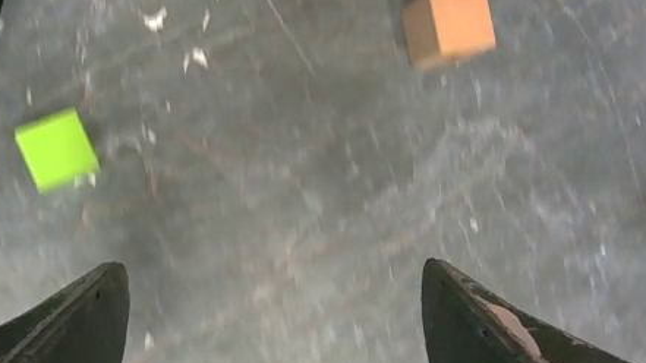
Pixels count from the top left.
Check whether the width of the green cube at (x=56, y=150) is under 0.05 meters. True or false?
True.
